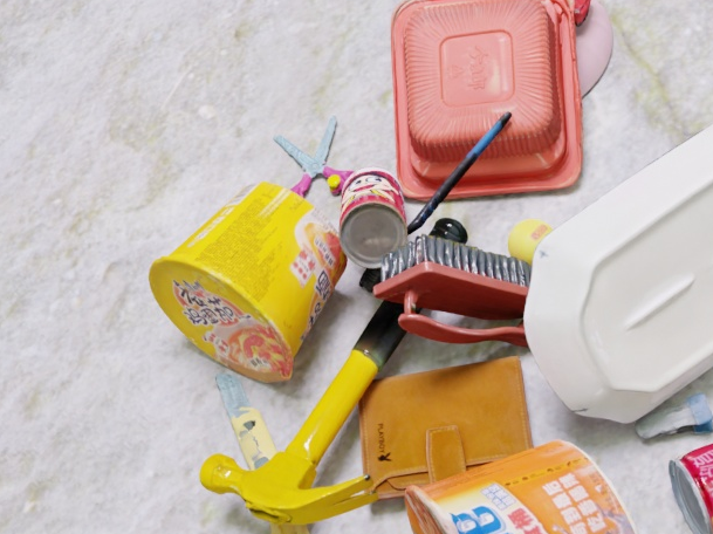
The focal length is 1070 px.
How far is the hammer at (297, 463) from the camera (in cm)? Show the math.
Edges: (463, 226), (206, 489)
True size parallel to the image plane ≈ 28.6 cm
Apparent size = √((463 - 206)² + (489 - 226)²) = 368 px
Distance from the camera = focal length × true size / apparent size = 1070 × 28.6 / 368 = 83.2 cm
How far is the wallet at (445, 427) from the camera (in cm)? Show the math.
Edges: (361, 444), (529, 416)
True size parallel to the image plane ≈ 13.0 cm
Apparent size = √((529 - 361)² + (444 - 416)²) = 170 px
Distance from the camera = focal length × true size / apparent size = 1070 × 13.0 / 170 = 81.8 cm
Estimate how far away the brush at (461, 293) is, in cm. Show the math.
Edges: (372, 289), (523, 329)
True size parallel to the image plane ≈ 11.9 cm
Apparent size = √((523 - 372)² + (329 - 289)²) = 156 px
Distance from the camera = focal length × true size / apparent size = 1070 × 11.9 / 156 = 81.6 cm
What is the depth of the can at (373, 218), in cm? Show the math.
Edges: (372, 168), (372, 268)
True size parallel to the image plane ≈ 8.2 cm
Apparent size = 268 - 168 = 100 px
Distance from the camera = focal length × true size / apparent size = 1070 × 8.2 / 100 = 87.7 cm
